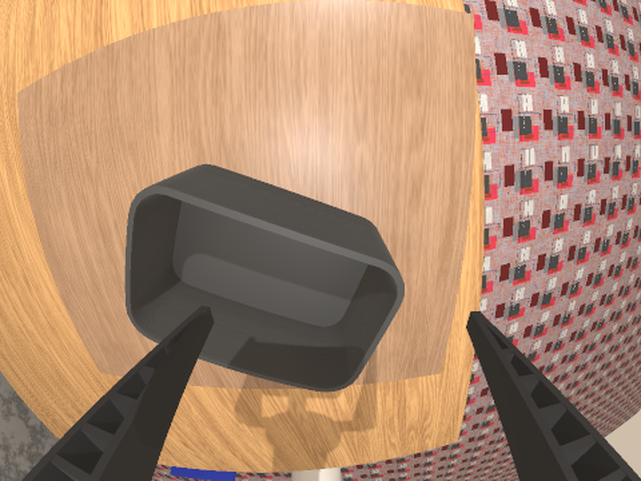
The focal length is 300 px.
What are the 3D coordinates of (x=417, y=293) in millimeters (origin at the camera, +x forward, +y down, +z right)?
(227, 43, 77)

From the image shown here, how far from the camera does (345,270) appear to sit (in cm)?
21.5

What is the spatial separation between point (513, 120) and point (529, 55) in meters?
0.279

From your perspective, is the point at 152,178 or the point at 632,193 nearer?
the point at 152,178

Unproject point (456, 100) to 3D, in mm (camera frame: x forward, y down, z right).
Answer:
(170, -95, 89)

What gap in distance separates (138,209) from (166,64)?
0.107 metres

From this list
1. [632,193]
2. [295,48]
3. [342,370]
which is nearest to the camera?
[295,48]

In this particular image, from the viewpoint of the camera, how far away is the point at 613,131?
32.08 inches

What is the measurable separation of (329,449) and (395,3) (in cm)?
46.2

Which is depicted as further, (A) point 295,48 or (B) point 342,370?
(B) point 342,370

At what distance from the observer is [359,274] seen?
0.216 metres

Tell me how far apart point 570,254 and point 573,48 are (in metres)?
0.946

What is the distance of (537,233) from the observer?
1011mm

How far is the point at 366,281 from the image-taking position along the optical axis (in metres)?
0.204

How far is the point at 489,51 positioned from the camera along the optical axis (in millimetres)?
755

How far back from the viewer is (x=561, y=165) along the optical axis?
89.6 centimetres

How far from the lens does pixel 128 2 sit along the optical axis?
5.44 inches
